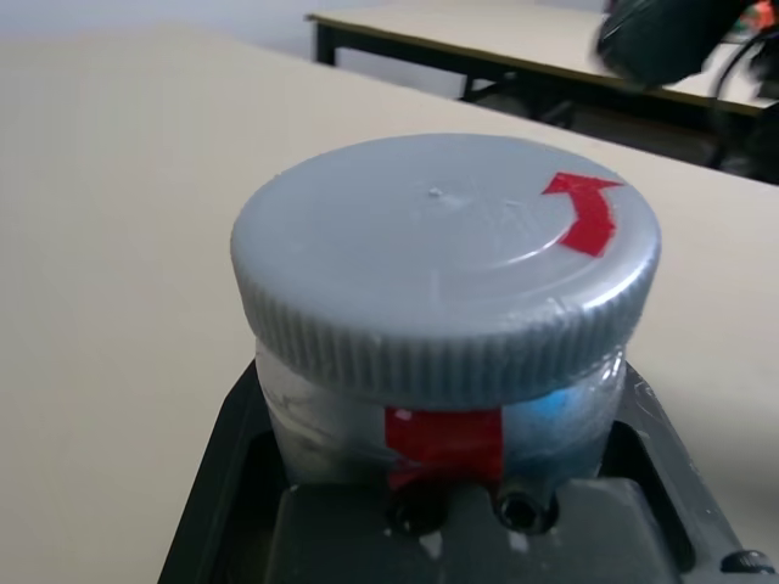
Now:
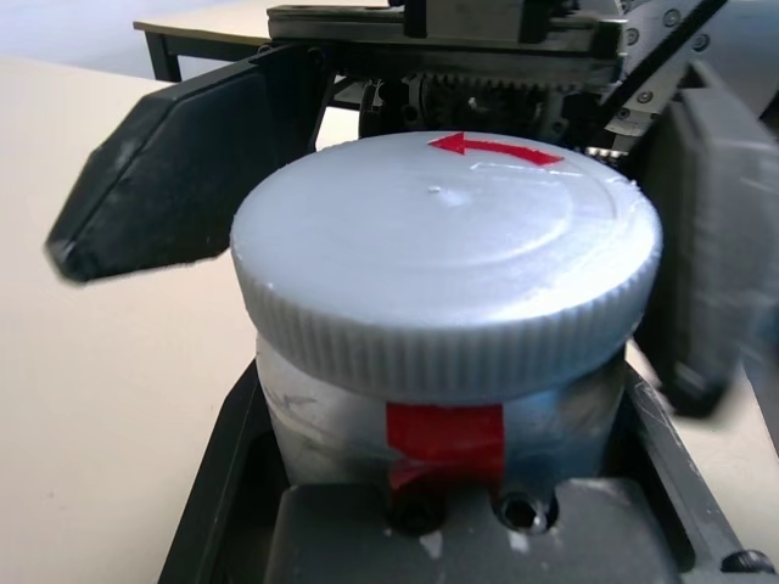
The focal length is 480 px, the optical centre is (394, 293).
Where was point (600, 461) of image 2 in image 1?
on the gripper
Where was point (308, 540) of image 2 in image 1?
on the gripper
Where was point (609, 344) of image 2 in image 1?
on the gripper
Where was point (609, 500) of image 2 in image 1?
on the gripper
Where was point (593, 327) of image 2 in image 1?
on the gripper
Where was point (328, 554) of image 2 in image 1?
on the gripper
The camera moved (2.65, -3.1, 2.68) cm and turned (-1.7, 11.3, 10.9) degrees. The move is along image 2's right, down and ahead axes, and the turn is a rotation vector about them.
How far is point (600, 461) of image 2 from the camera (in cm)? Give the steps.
Same point in image 1: it moves with the camera, so can't triangulate
Estimated depth ~ 7.7 cm
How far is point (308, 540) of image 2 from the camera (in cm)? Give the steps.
Same point in image 1: it moves with the camera, so can't triangulate
Estimated depth ~ 5.6 cm
